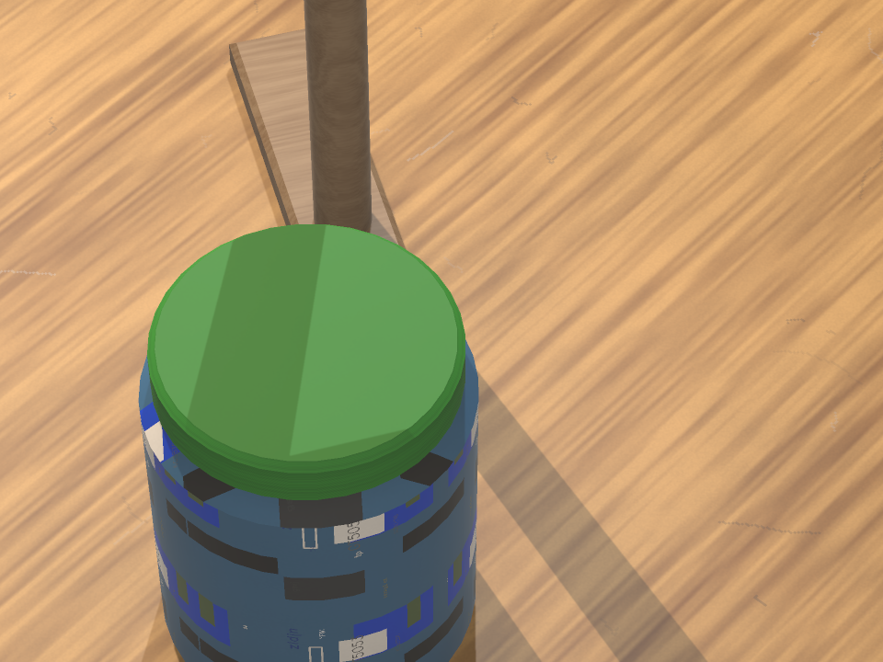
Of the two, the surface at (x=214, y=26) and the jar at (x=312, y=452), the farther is the surface at (x=214, y=26).
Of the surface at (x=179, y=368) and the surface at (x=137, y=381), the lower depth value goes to the surface at (x=179, y=368).
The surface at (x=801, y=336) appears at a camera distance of 94 cm.
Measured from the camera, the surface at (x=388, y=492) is 78 cm away.
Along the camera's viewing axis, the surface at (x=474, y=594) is 87 cm out.
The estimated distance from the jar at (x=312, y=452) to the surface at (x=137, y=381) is 17 cm.
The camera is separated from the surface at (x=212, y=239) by 96 cm.
